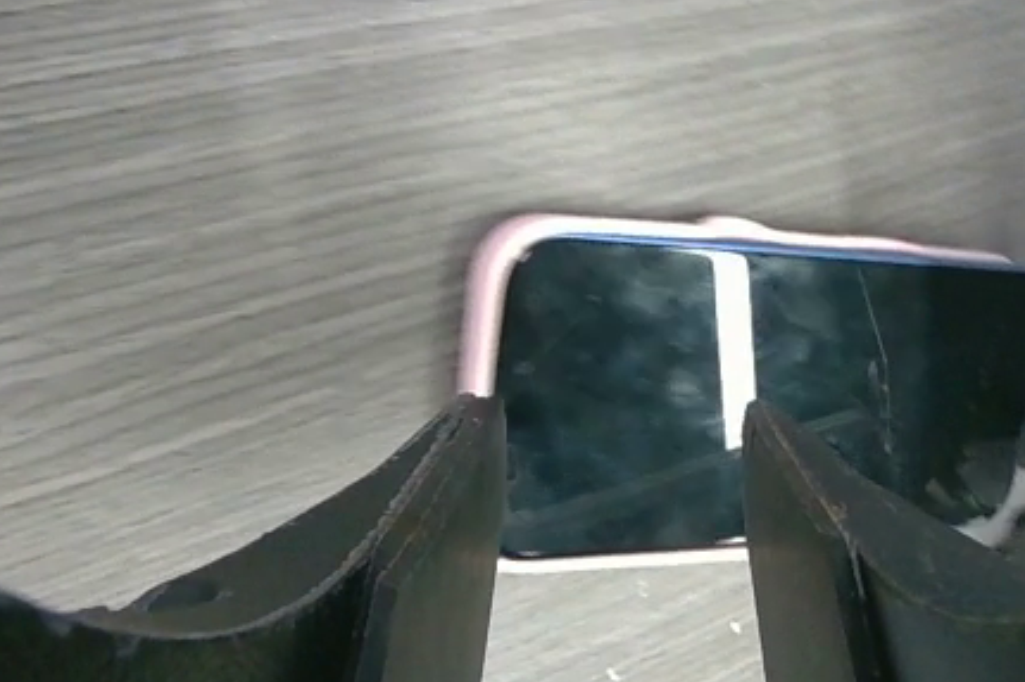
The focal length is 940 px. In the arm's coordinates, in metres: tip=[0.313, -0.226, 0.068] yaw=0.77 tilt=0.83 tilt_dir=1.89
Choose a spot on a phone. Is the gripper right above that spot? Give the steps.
Phone: pixel (626, 338)
Going straight down, the gripper lands at: (525, 369)
Gap right in the image ≈ 0.021 m
Gap up in the image ≈ 0.005 m
Image right, in the arm's axes = (cos(yaw), sin(yaw)) = (cos(0.77), sin(0.77)) = (0.718, 0.696)
Image up, in the arm's axes = (-sin(yaw), cos(yaw)) = (-0.696, 0.718)
Move = gap right × image right + gap up × image up = 0.021 × (0.718, 0.696) + 0.005 × (-0.696, 0.718) = (0.012, 0.018) m
Goal = tip + move = (0.313, -0.226) + (0.012, 0.018) = (0.325, -0.208) m
Distance to move = √(0.012² + 0.018²) = 0.022 m
Lined up (within 0.02 m)? 0.022 ≥ 0.02, so no
